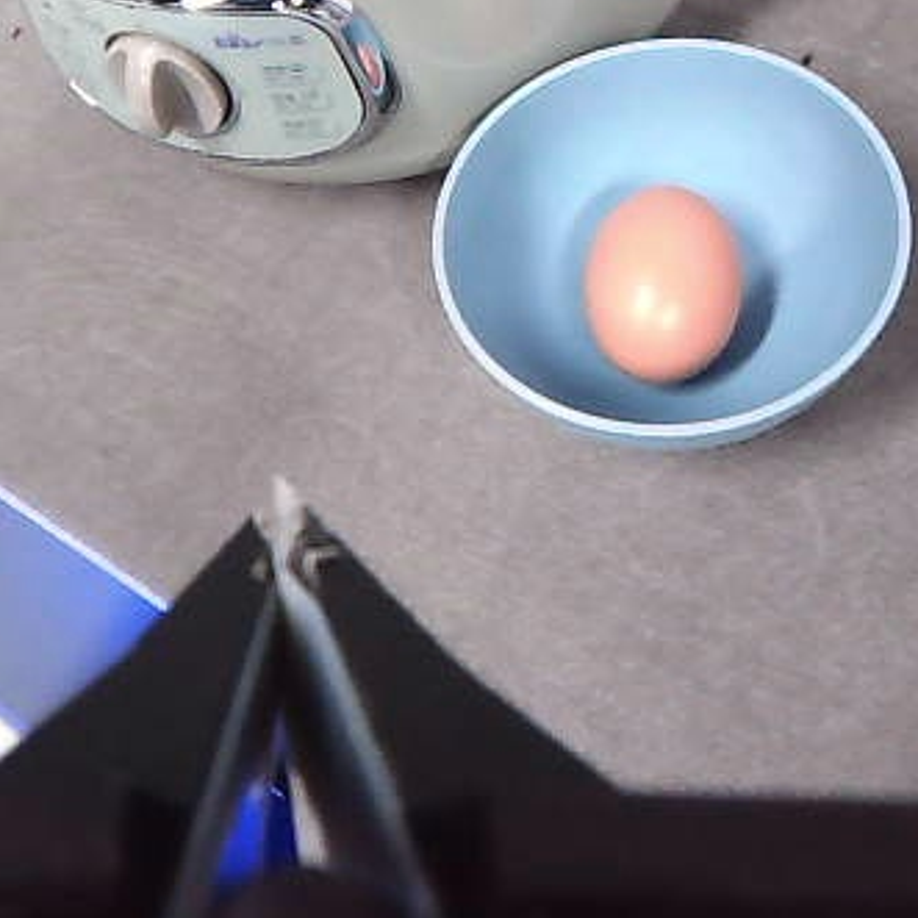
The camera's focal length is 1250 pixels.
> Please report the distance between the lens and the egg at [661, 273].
Depth: 34.1 cm.
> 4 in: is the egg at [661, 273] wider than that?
nope
